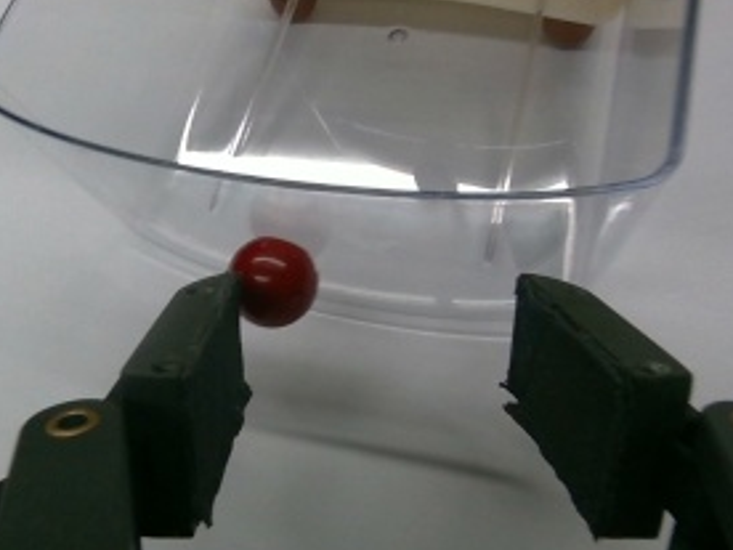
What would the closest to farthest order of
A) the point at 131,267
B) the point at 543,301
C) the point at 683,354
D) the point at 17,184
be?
the point at 543,301, the point at 683,354, the point at 131,267, the point at 17,184

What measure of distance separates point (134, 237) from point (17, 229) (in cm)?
3.9

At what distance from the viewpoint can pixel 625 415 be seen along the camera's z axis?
7.0 centimetres

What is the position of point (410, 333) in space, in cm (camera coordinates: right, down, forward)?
(1.0, 1.4, 13.8)

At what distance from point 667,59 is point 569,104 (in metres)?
0.036

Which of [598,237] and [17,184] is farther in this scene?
[17,184]

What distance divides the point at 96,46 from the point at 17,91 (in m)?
0.034

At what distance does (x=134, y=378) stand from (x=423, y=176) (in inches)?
4.46

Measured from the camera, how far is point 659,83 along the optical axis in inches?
6.91

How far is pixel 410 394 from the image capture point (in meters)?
0.129

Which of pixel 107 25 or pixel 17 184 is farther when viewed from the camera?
pixel 107 25

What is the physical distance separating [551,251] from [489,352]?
0.032 meters

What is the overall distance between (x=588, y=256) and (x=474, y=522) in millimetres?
70

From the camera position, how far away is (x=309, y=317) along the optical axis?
0.142 meters

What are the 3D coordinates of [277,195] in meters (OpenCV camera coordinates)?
(-0.026, -0.023, 0.165)

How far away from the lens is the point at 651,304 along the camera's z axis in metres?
0.136

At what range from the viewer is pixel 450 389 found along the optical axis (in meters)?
0.129

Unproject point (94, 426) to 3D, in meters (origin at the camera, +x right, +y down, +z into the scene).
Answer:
(-0.031, 0.017, 0.064)

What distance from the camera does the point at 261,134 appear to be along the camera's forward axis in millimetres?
180

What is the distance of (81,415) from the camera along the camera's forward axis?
66 mm

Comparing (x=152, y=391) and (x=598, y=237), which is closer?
(x=152, y=391)

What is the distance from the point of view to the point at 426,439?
12.4 centimetres

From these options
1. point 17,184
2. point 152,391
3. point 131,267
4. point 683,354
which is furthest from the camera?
point 17,184
